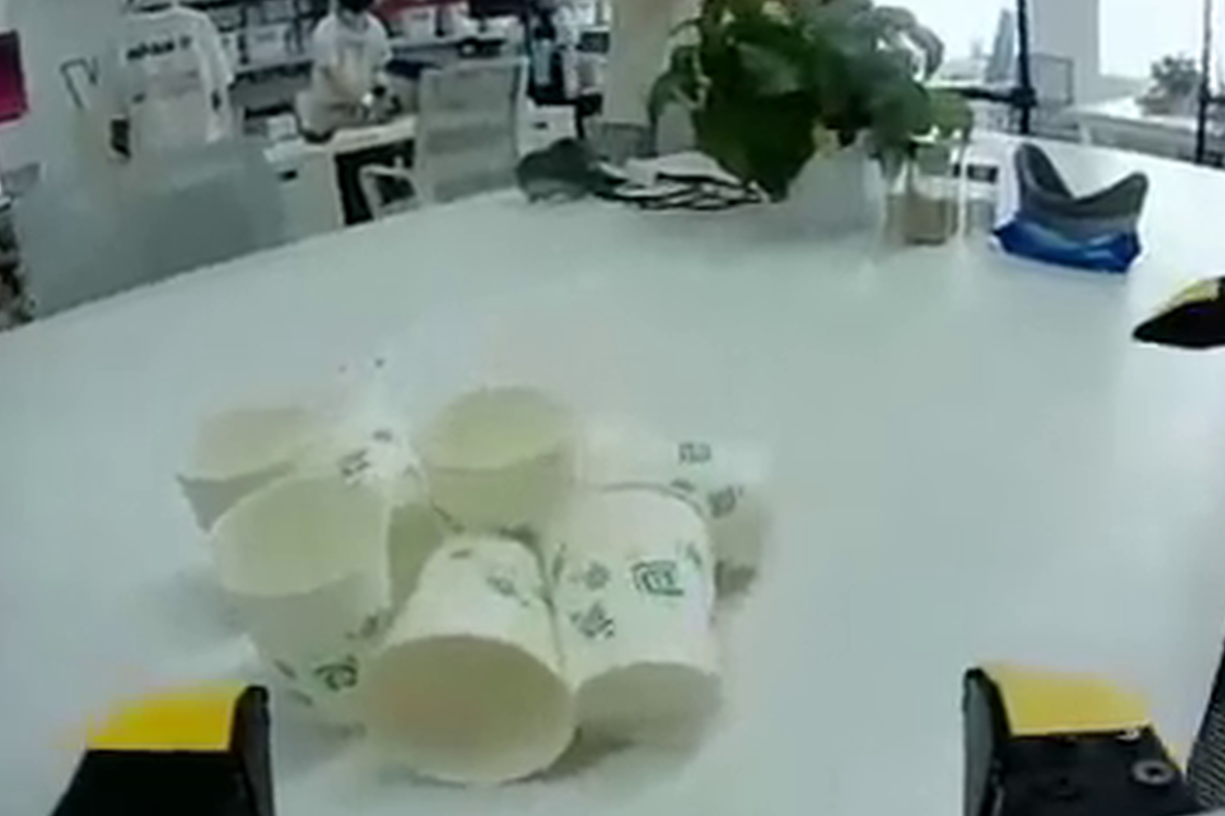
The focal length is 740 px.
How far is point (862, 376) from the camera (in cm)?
51.8
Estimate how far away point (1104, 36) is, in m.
4.26
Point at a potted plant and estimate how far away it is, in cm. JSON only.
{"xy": [813, 82], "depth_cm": 77.4}
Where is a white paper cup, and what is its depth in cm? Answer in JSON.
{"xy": [502, 446], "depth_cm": 30.1}
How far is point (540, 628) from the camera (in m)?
0.23
